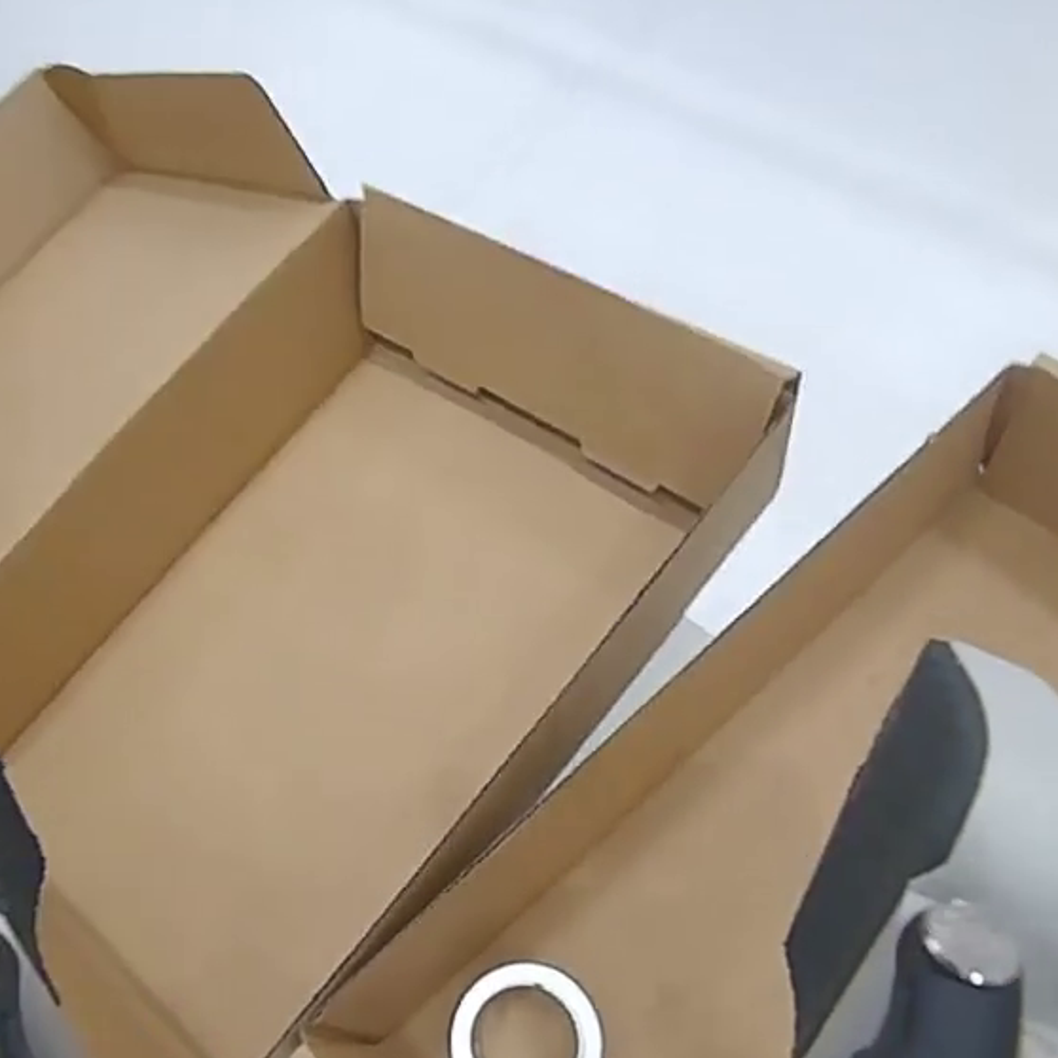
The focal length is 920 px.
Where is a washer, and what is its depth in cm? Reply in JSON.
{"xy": [543, 979], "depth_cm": 30.4}
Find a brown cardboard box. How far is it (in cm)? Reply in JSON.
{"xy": [281, 520], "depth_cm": 41.2}
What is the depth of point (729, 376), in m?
0.31
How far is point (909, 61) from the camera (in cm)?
113.6
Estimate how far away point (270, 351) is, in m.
0.40
